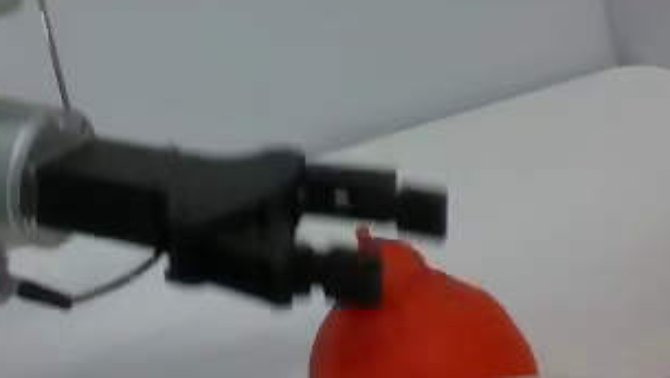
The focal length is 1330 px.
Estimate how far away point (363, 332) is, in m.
0.47
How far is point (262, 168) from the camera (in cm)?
49.3
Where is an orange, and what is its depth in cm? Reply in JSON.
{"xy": [431, 346], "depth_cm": 45.8}
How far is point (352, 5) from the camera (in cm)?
93.2
